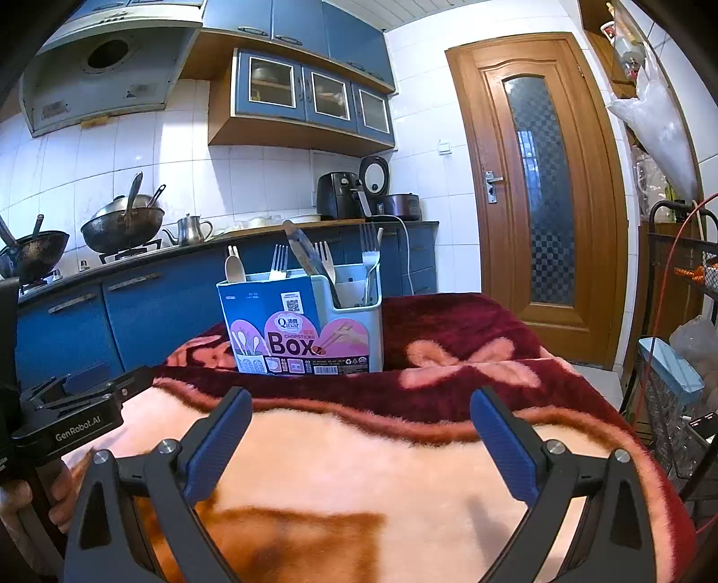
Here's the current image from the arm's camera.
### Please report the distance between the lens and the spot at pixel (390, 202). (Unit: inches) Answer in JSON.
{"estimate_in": 57.2}

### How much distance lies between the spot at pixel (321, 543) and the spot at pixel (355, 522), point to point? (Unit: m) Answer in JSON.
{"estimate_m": 0.023}

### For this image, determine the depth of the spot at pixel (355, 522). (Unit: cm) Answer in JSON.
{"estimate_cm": 11.7}

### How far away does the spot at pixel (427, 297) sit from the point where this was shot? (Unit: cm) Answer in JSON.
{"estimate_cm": 56.6}

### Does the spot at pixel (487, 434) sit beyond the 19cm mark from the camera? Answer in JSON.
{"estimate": false}

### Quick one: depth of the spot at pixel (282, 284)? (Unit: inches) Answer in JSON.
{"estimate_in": 10.4}

